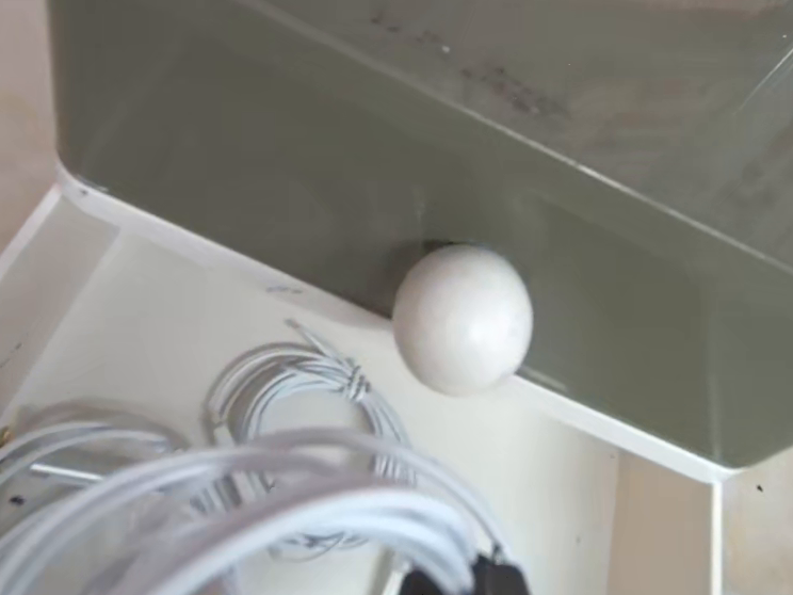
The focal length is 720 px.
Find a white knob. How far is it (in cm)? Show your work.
Pixel: (463, 301)
Opposite edges: (392, 320), (532, 320)
Size in pixels = 532 - 392 = 140 px
Actual size: about 2.8 cm
Distance from the camera = focal length * actual size / size in pixels = 720 * 2.8 / 140 = 14.4 cm
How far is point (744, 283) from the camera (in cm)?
13.9
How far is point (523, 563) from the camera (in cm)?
22.3
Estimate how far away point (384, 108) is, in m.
0.129
